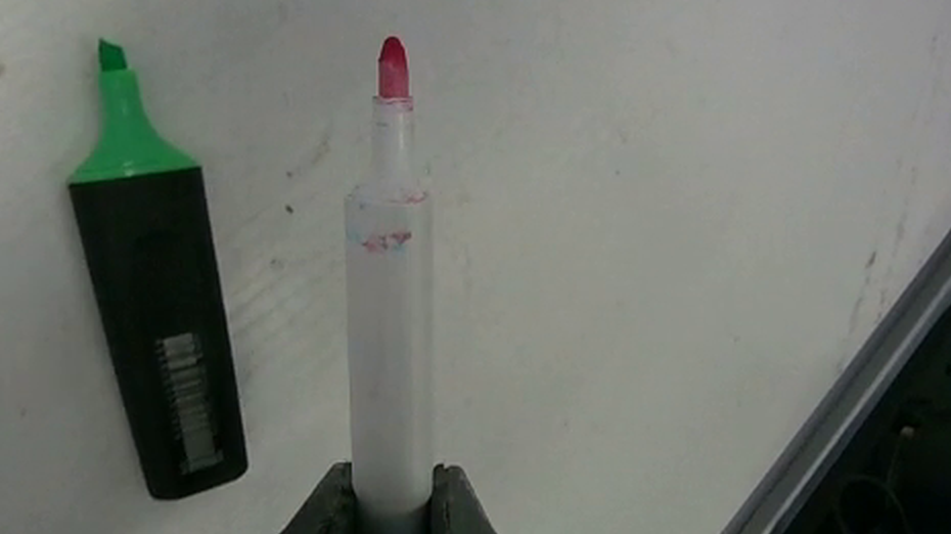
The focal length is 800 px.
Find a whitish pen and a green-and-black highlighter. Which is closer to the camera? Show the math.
Whitish pen: pixel (393, 342), depth ~ 10.9 cm
Green-and-black highlighter: pixel (156, 332), depth ~ 17.3 cm
Comparison: 10.9 < 17.3
Closer to the camera: whitish pen
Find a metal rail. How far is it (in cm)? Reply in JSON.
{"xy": [933, 260], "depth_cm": 38.7}
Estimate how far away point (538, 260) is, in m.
0.25
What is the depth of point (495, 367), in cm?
24.3
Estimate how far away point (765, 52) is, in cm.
29.3
